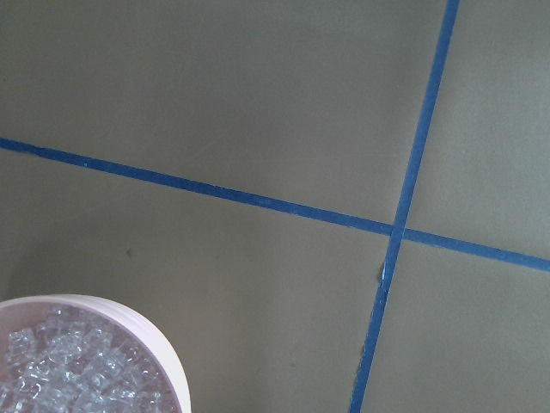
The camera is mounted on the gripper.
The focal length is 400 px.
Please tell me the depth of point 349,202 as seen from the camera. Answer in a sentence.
In this image, the depth of point 349,202 is roughly 0.356 m.
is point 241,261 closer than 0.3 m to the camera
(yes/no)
no
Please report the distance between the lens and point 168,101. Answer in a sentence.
Point 168,101 sits 0.361 m from the camera.
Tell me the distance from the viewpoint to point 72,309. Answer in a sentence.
Point 72,309 is at a depth of 0.326 m.
